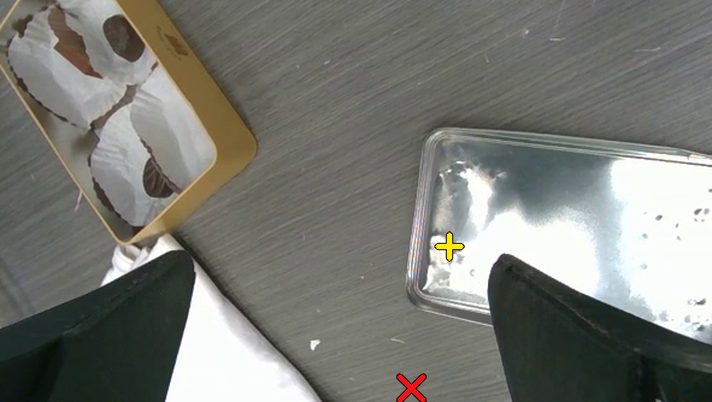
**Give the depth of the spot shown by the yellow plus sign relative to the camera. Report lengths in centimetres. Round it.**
approx. 34 cm

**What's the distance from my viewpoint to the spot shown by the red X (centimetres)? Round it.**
approx. 37 cm

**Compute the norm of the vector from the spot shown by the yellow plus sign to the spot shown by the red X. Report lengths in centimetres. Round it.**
approx. 11 cm

